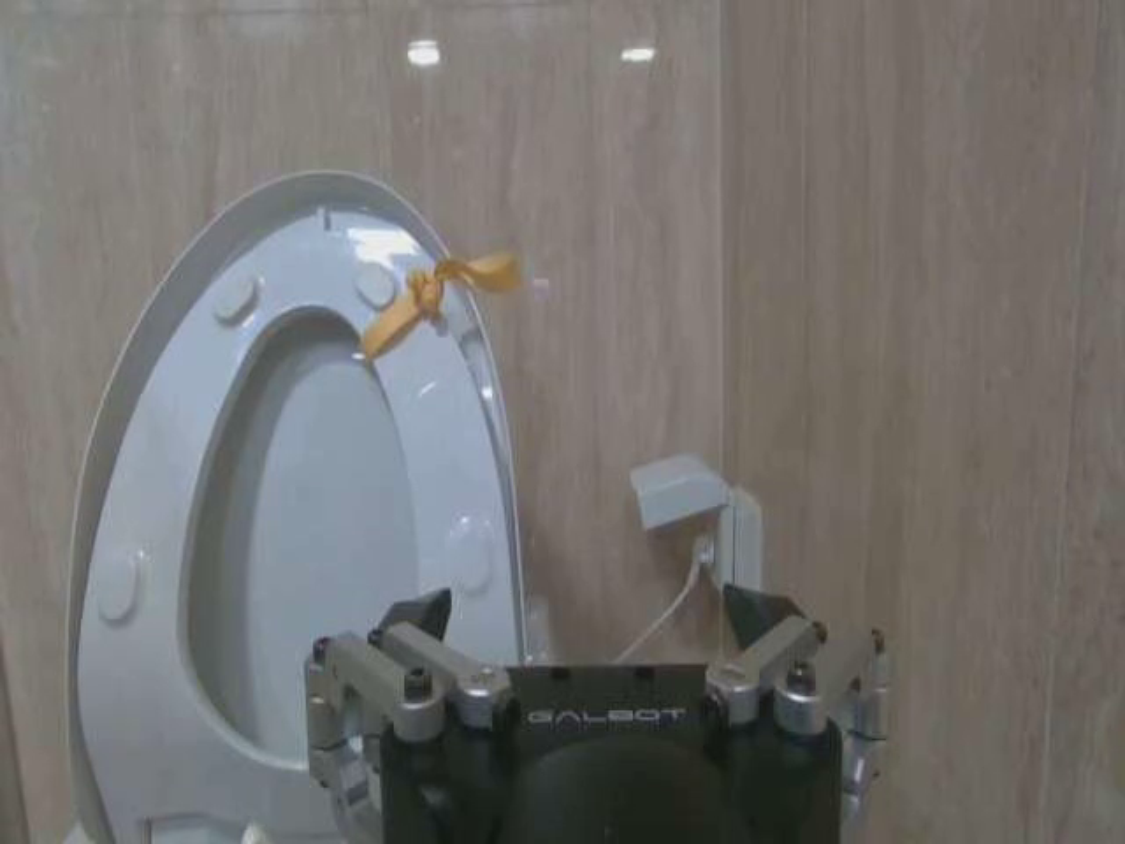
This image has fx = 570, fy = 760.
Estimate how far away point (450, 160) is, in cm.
77.9
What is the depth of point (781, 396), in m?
0.61
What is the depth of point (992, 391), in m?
0.33
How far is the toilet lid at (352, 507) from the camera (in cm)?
50.9
